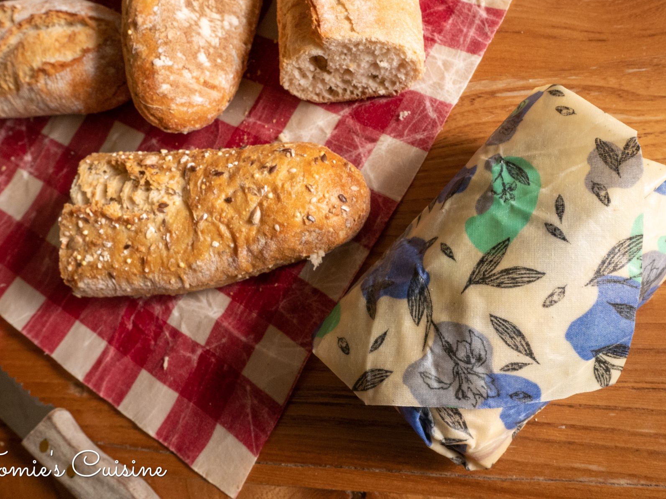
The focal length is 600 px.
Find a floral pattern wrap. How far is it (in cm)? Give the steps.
Position in the image: (514, 279)
Opposite edges: (394, 403), (638, 145)
Apparent size = √((638 - 394)² + (403 - 145)²) = 355 px
Real size ≈ 16.5 cm
Distance = focal length × real size / apparent size = 600 × 16.5 / 355 = 27.9 cm
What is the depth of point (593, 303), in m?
0.264
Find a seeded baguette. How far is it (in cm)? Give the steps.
Position in the image: (205, 215)
Opposite edges: (62, 238), (368, 190)
Apparent size = √((368 - 62)² + (238 - 190)²) = 310 px
Real size ≈ 18.3 cm
Distance = focal length × real size / apparent size = 600 × 18.3 / 310 = 35.4 cm
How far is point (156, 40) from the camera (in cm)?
37.5
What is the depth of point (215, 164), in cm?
35.9
